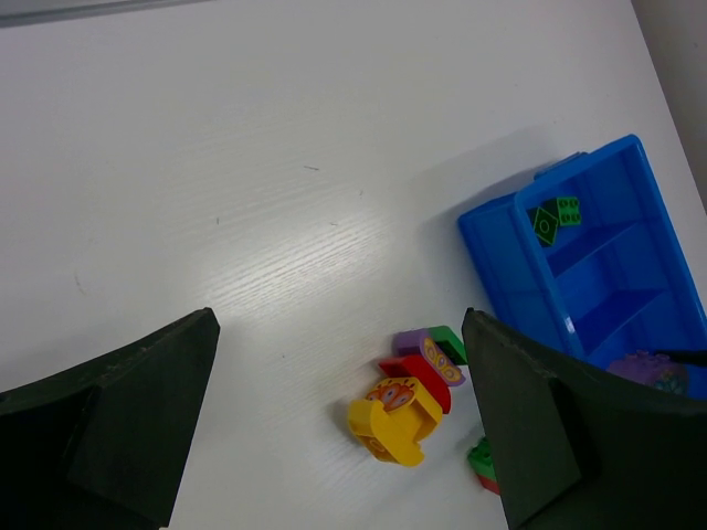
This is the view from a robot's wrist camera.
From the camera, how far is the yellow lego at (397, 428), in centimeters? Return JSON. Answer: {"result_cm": 32.4}
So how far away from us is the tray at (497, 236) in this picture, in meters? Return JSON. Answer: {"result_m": 0.395}
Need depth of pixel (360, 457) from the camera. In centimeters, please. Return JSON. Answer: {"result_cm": 36.3}
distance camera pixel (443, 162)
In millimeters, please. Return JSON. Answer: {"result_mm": 432}
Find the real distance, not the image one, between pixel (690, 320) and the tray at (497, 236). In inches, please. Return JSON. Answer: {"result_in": 10.1}
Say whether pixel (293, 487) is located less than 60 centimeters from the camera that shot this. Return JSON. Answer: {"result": true}
